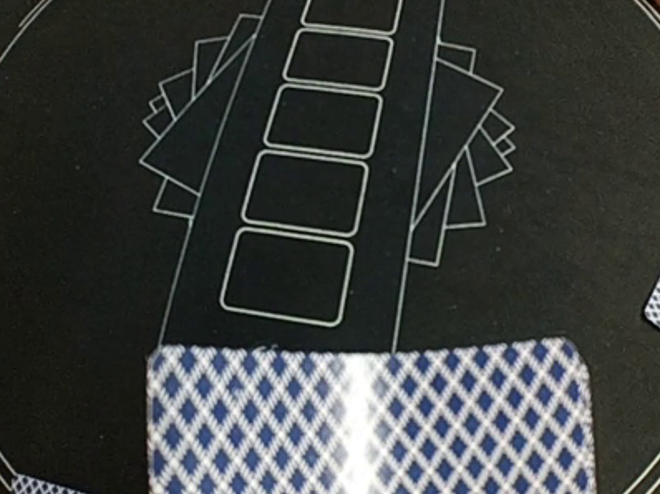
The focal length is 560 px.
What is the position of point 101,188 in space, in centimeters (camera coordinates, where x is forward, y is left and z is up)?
(22.8, 9.9, 2.6)

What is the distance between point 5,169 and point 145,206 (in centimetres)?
8.3

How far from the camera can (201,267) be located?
21.1cm

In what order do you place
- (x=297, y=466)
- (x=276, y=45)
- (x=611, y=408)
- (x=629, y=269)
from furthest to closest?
(x=276, y=45) > (x=629, y=269) > (x=611, y=408) > (x=297, y=466)

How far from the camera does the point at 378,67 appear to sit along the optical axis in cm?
24.4

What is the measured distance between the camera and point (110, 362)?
199 millimetres

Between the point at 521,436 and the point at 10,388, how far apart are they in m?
0.205

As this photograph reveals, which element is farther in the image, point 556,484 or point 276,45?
point 276,45

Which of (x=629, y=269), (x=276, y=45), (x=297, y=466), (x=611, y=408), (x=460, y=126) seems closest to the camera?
(x=297, y=466)

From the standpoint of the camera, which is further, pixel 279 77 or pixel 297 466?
pixel 279 77

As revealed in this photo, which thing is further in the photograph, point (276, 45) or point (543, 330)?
point (276, 45)

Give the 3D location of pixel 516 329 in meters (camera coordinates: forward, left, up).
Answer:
(0.195, -0.068, -0.030)

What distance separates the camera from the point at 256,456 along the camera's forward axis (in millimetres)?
63

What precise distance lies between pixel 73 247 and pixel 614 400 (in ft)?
0.731

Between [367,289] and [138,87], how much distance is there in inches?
5.75

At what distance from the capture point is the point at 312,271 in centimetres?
20.8

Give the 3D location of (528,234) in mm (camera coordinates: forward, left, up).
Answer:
(209, -77, 5)

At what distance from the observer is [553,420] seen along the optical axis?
6.8 cm

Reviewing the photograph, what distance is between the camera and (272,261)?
211 millimetres

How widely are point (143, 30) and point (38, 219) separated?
109mm

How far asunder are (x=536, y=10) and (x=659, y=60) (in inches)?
2.73

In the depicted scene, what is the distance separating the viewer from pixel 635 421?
17.8cm

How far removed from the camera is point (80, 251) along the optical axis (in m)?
0.218
